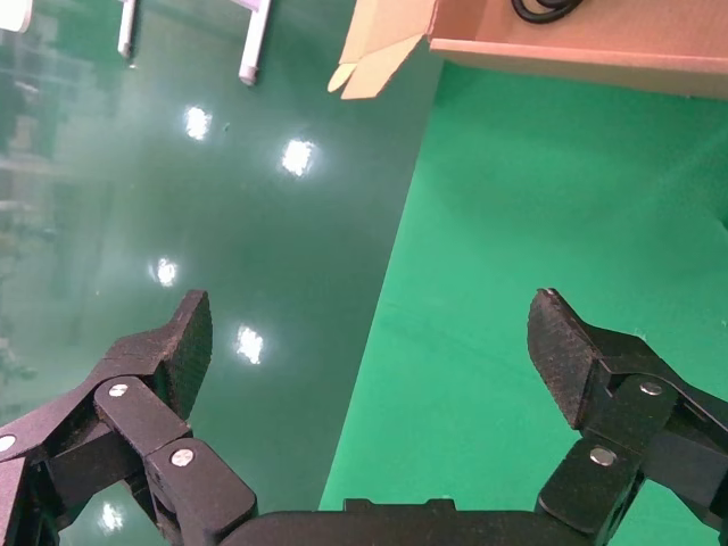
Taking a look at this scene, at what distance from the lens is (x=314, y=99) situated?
1369 millimetres

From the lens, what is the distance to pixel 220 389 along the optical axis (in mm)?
1676

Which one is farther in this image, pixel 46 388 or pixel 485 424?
pixel 46 388

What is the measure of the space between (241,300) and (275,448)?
480mm

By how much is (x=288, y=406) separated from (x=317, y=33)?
3.530 feet

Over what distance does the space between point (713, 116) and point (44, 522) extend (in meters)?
0.33

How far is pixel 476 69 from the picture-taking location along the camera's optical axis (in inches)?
13.81

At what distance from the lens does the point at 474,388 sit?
36.6 centimetres

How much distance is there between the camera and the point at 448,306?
375 millimetres

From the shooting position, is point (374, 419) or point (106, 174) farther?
point (106, 174)

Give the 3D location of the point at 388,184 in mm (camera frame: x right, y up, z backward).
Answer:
(59, 220, -1246)

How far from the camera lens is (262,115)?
1.49 m

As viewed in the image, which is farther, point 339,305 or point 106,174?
point 106,174

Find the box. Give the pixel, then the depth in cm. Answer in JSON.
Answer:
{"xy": [595, 55], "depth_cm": 26.2}

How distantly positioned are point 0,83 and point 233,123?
2.11m

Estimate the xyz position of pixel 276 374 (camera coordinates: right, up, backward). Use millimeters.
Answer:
(-270, -315, -1514)

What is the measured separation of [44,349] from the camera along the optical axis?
2.48 m

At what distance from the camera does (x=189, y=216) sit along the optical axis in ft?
5.70
